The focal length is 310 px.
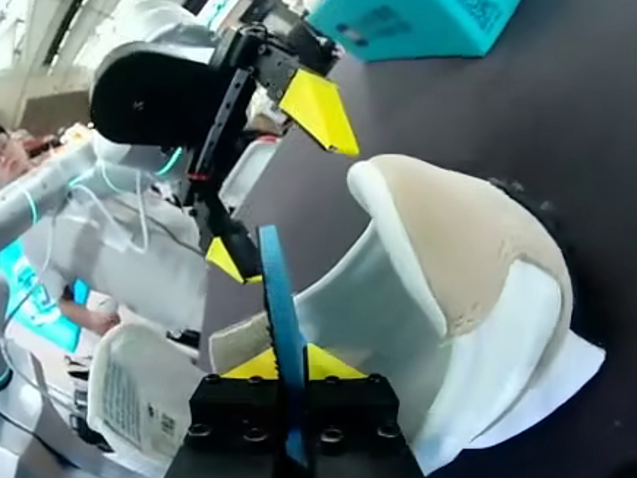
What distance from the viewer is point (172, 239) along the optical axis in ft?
2.936

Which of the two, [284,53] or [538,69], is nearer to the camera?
[284,53]

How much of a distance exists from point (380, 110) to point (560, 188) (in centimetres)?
28.8

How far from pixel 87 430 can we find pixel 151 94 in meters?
2.625

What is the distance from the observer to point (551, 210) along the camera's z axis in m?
0.136

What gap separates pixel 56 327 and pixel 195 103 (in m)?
1.997

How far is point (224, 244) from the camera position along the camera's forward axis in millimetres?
175

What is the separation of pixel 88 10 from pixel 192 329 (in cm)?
635.5

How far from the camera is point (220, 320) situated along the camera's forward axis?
54.4 cm

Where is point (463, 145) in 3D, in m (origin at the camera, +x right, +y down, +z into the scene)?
(0.117, -0.073, 0.220)

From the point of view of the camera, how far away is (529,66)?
7.05 inches

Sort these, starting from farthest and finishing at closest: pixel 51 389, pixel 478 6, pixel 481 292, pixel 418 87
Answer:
pixel 51 389 → pixel 418 87 → pixel 478 6 → pixel 481 292

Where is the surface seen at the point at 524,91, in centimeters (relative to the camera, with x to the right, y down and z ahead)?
(16.1, -11.1, 17.8)

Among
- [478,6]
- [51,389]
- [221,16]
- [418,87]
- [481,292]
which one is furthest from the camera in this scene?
[221,16]

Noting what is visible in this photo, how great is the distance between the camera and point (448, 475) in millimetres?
113

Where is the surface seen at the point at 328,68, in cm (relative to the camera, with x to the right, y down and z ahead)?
(7.2, -95.9, 155.1)

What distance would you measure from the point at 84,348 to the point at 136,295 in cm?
146.8

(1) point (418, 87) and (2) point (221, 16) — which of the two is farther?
(2) point (221, 16)

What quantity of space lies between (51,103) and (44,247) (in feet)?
19.016

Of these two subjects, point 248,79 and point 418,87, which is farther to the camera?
point 418,87

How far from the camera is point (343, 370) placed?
0.321ft

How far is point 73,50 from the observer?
365.0cm

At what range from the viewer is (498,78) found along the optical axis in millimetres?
208
